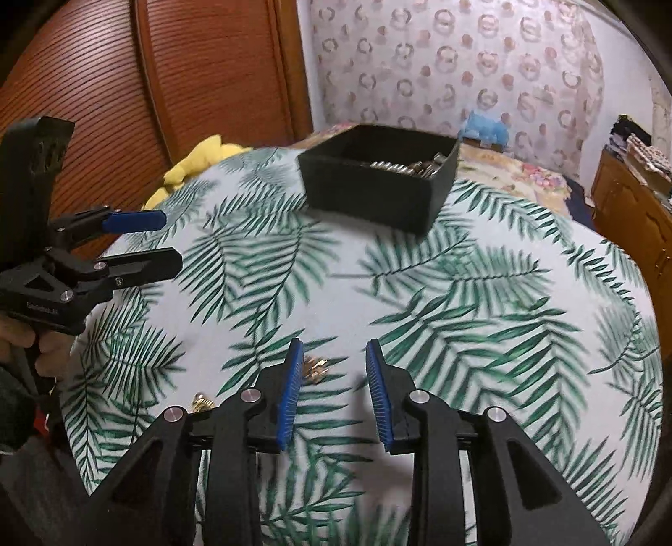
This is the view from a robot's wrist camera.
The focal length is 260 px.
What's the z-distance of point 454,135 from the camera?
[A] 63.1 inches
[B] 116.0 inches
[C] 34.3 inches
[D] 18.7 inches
A
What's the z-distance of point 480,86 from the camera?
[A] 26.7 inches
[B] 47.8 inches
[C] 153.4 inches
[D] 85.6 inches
B
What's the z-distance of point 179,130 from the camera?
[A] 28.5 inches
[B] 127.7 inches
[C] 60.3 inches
A
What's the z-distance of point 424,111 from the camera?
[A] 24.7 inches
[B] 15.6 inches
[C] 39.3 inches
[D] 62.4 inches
D
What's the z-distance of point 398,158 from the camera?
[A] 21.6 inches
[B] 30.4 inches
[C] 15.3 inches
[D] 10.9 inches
D
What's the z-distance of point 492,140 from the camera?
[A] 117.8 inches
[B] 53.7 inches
B
